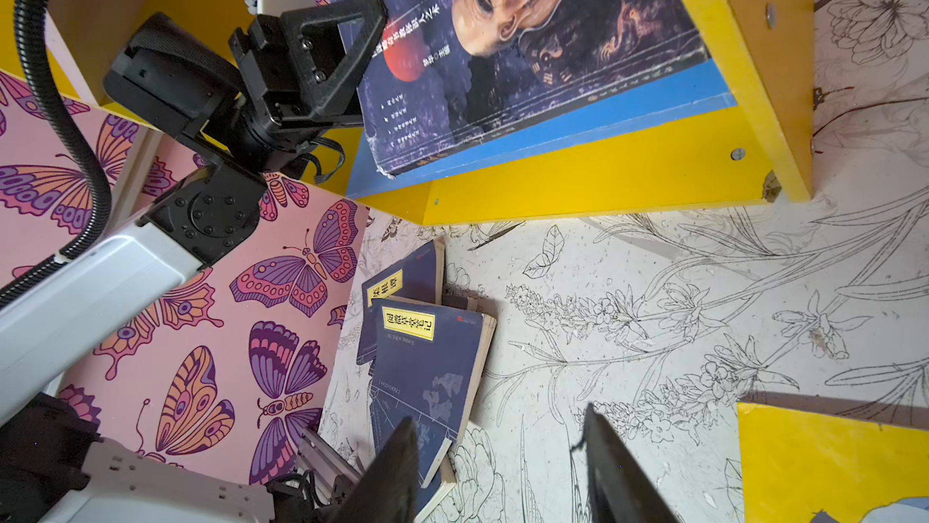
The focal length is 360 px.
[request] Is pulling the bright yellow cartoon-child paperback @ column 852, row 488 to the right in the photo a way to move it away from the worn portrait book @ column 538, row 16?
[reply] yes
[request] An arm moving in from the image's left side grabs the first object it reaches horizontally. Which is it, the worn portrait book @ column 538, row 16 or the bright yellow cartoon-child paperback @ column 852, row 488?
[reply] the worn portrait book
